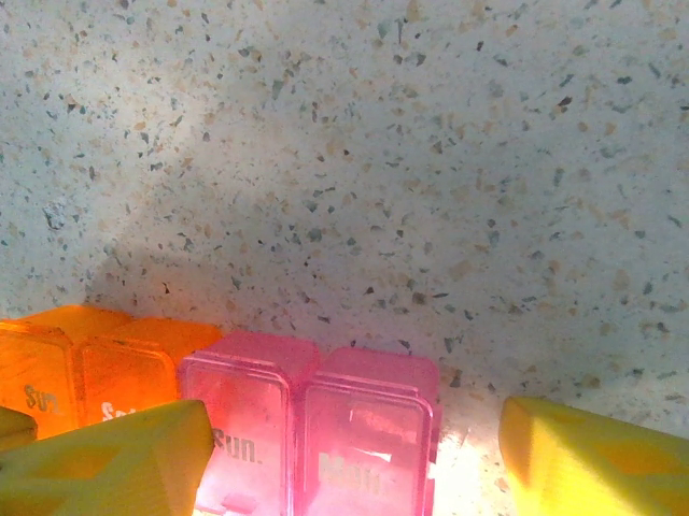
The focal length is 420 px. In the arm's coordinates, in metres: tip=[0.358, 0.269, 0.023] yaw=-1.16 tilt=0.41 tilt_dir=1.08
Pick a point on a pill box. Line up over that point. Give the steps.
Pill box: pixel (250, 378)
Spot straight below the gripper: (352, 418)
Gap right in the image ≈ -0.020 m
Gap up in the image ≈ 0.011 m
Image right, in the arm's axes = (cos(yaw), sin(yaw)) = (cos(-1.16), sin(-1.16)) = (0.399, -0.917)
Image up, in the arm's axes = (-sin(yaw), cos(yaw)) = (0.917, 0.399)
Move = gap right × image right + gap up × image up = -0.020 × (0.399, -0.917) + 0.011 × (0.917, 0.399) = (0.002, 0.023) m
Target = tip + move = (0.358, 0.269) + (0.002, 0.023) = (0.360, 0.292) m
Distance to move = √(0.002² + 0.023²) = 0.023 m
Already lined up (within 0.02 m)? 0.023 ≥ 0.02, so no
